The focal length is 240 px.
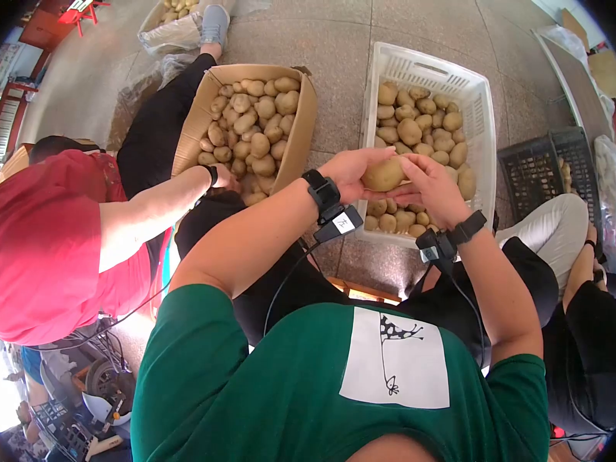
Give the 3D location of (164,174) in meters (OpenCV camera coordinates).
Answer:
(-0.372, -0.151, 0.522)

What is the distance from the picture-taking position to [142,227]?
1.080ft

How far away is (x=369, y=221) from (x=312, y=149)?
0.327 m

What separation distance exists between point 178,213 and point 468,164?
2.247 feet

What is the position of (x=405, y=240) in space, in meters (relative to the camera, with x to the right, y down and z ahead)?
(0.190, 0.017, 0.435)

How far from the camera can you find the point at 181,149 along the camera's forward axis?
56.0 cm

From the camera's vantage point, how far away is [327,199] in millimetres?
308

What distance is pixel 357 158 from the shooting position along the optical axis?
0.312 metres

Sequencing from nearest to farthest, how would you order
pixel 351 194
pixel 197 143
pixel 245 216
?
pixel 245 216 → pixel 351 194 → pixel 197 143

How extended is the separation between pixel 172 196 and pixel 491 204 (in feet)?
2.156

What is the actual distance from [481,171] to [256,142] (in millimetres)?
552

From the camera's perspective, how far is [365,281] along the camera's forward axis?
705 mm

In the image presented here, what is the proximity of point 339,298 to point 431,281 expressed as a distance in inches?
12.49

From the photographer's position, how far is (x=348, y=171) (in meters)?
0.310

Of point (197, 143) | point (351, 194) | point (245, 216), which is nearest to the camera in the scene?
point (245, 216)

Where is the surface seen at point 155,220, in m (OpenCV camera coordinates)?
(-0.264, -0.020, 0.349)

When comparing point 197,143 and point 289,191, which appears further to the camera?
point 197,143

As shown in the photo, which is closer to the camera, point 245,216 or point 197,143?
point 245,216

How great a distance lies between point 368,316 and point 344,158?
0.689ft

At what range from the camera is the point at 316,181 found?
302 millimetres

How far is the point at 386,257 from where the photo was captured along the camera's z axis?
0.701 meters

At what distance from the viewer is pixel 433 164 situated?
31.0 centimetres
